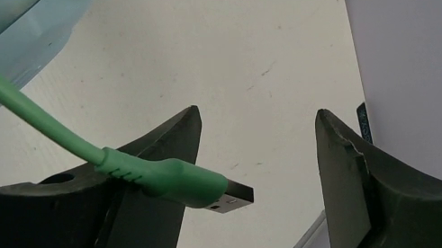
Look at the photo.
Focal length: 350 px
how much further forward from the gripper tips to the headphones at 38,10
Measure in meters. 0.011 meters
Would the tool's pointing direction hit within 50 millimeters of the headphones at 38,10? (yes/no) no
